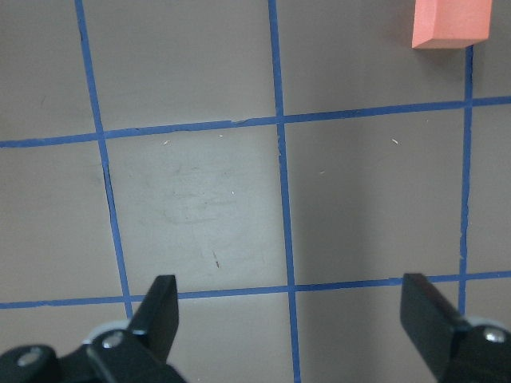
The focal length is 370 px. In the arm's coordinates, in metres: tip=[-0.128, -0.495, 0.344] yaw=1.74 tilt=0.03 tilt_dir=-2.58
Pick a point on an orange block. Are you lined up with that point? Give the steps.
Orange block: pixel (445, 23)
Spot straight below the gripper: (279, 172)
Offset right in the image ≈ 0.180 m
Offset up in the image ≈ 0.169 m
Image right, in the arm's axes = (cos(yaw), sin(yaw)) = (cos(1.74), sin(1.74)) = (-0.168, 0.986)
Image up, in the arm's axes = (-sin(yaw), cos(yaw)) = (-0.986, -0.168)
Move = offset right × image right + offset up × image up = 0.180 × (-0.168, 0.986) + 0.169 × (-0.986, -0.168) = (-0.197, 0.149) m
Target = tip + move = (-0.128, -0.495) + (-0.197, 0.149) = (-0.325, -0.346) m
Distance to move = √((-0.197)² + 0.149²) = 0.247 m
Lined up (within 0.02 m)? 0.247 ≥ 0.02, so no
